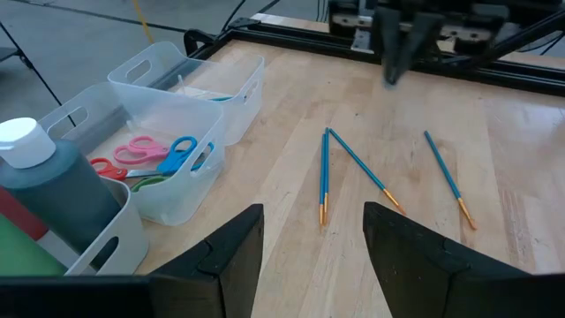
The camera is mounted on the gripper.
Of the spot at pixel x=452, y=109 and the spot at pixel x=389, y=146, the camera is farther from the spot at pixel x=452, y=109.
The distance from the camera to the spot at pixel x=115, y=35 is 275.3 cm.
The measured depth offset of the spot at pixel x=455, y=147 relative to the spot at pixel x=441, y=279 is 35.7 cm.
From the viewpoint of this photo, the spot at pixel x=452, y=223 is 32.6 cm away.
